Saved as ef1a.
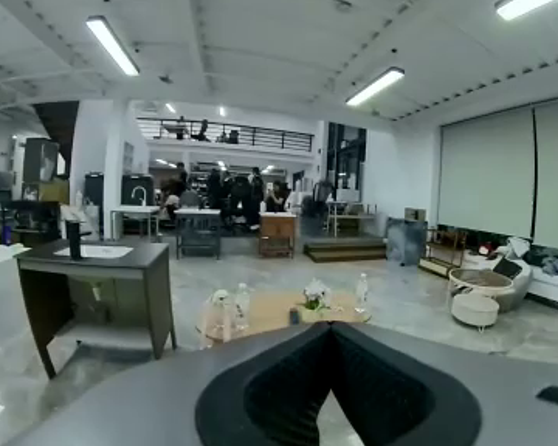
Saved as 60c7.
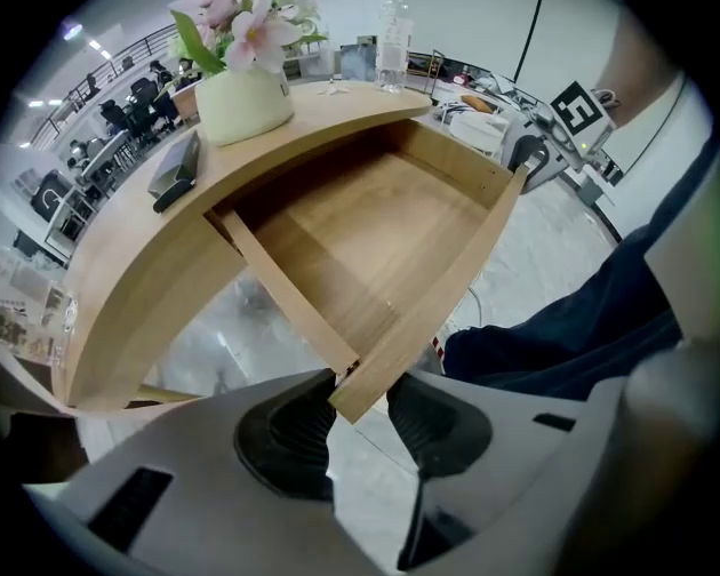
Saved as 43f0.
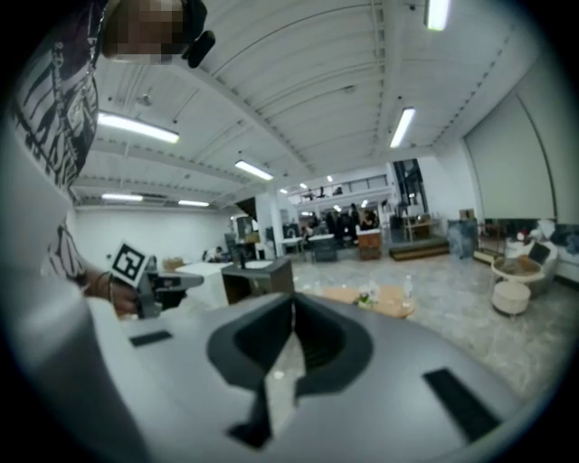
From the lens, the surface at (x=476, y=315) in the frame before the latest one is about 0.55m away.
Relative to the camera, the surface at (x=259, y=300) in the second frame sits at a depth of 0.56m.
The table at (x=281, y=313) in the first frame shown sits 1.30m from the camera.
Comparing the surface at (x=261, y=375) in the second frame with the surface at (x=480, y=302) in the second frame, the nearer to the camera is the surface at (x=261, y=375) in the second frame.
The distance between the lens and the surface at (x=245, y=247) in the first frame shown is 4.34m.
